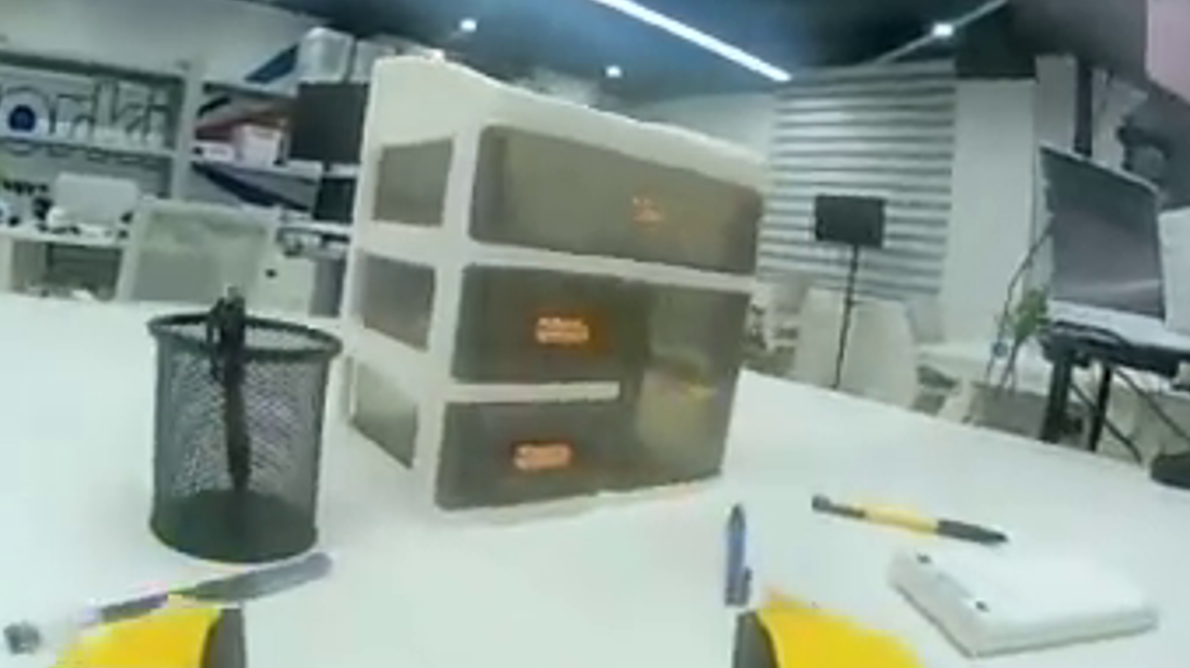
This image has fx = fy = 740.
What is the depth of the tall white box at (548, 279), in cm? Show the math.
Actual size ≈ 21.3 cm
Endpoints: (520, 501), (572, 102)
Apparent size = sqrt((572 - 520)^2 + (501 - 102)^2) = 402 px
Distance from the camera = focal length * actual size / apparent size = 740 * 21.3 / 402 = 39.2 cm
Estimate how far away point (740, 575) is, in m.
0.32
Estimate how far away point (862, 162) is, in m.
4.90
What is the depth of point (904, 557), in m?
0.32
